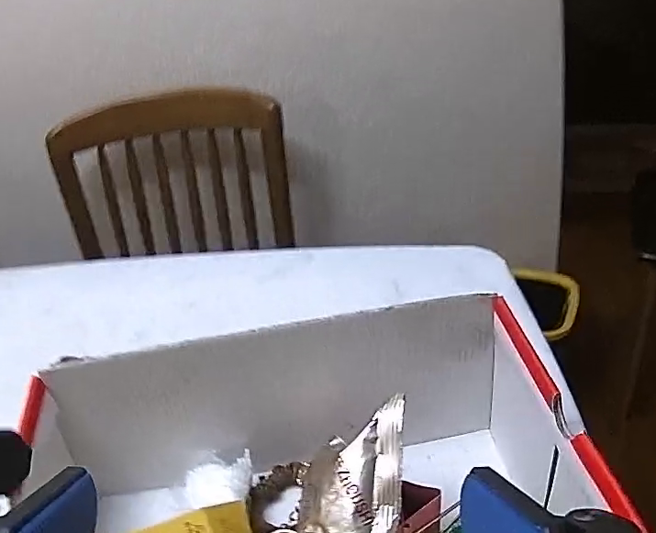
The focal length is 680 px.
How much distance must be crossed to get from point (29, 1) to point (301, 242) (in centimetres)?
74.6

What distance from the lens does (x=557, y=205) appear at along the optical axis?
140.1 centimetres

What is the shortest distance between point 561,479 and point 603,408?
4.422 feet

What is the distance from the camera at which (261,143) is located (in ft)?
4.070

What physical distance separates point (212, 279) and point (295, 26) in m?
0.728

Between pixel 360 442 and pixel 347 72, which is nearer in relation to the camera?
pixel 360 442

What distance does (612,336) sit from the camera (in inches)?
69.13

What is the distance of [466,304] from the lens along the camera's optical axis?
1.289 feet

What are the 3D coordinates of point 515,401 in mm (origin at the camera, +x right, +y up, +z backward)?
(107, -75, -375)

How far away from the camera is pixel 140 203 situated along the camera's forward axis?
4.165 ft

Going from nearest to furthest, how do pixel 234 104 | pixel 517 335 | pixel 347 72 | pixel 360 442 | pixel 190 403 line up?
pixel 360 442 < pixel 517 335 < pixel 190 403 < pixel 234 104 < pixel 347 72

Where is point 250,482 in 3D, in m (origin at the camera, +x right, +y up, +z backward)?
(-0.046, -0.128, -0.394)

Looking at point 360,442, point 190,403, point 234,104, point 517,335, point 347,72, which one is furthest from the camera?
point 347,72

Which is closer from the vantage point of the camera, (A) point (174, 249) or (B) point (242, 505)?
(B) point (242, 505)

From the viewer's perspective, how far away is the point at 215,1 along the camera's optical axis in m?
1.193

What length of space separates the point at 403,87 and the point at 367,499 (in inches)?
42.05

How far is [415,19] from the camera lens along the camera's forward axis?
1.213 m

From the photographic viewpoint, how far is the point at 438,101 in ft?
4.242

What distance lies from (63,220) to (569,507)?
1315 millimetres

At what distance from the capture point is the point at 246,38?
123.1 centimetres

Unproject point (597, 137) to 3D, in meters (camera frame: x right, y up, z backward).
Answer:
(1.191, 0.580, -2.837)

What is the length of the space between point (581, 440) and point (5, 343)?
1.699ft

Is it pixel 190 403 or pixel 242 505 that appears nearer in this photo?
pixel 242 505
